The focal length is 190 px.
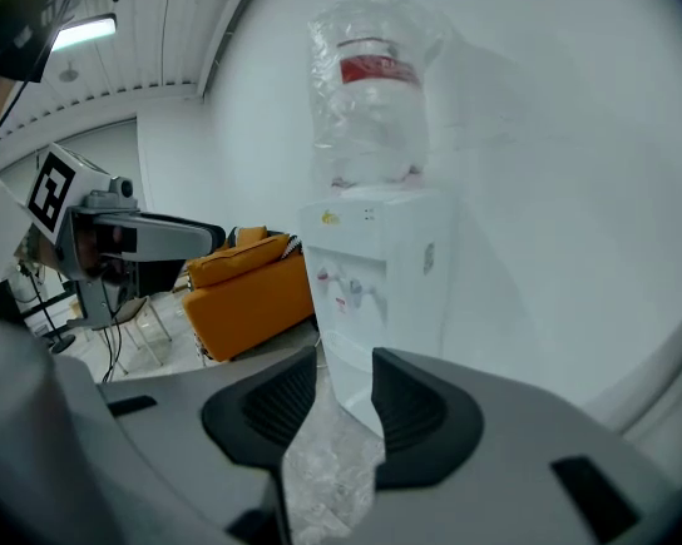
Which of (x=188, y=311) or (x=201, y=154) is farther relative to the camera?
(x=201, y=154)

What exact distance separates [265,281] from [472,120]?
1022 mm

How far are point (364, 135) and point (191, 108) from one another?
3502mm

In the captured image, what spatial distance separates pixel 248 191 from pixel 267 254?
2.965ft

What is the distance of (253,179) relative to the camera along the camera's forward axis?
1312mm

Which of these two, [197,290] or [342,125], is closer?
[342,125]

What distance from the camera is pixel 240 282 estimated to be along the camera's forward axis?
84.5 cm

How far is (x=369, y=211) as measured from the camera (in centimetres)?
29.4

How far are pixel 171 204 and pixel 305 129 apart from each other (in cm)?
253.7

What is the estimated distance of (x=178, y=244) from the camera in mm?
118

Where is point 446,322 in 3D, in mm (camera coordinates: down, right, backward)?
(171, 350, -578)

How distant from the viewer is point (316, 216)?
15.71 inches

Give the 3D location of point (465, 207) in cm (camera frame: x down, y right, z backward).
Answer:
(-16.3, 32.3, -42.0)

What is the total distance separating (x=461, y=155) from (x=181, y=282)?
3.011 meters

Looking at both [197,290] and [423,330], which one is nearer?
[423,330]

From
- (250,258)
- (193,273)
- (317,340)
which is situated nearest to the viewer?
(193,273)

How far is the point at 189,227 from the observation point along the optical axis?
12.4 cm

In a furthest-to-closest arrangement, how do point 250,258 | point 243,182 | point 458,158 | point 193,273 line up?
point 243,182 > point 250,258 > point 193,273 > point 458,158

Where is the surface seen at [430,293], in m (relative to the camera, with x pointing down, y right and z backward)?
(0.054, 0.216, -0.434)

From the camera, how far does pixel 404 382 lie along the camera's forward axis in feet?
0.246

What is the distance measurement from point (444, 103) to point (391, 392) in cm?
59.8

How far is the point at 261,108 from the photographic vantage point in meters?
0.933

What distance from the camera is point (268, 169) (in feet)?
3.570
